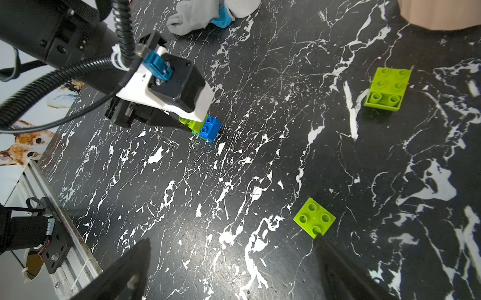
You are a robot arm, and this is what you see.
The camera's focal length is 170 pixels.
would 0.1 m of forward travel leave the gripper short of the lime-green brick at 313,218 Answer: No.
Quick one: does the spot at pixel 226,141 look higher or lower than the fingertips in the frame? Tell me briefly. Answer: The spot at pixel 226,141 is higher in the frame.
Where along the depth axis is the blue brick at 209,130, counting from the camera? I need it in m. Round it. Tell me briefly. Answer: Estimated at 0.26 m.
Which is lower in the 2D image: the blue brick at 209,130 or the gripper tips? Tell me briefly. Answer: The gripper tips are lower in the 2D image.
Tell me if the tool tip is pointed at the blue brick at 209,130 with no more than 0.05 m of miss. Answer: Yes.
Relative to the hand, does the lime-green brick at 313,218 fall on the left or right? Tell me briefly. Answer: For the lime-green brick at 313,218, it's right.
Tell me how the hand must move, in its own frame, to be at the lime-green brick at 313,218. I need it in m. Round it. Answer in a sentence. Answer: The gripper should go 0.09 m to the right, 0.06 m down and 0.08 m forward.
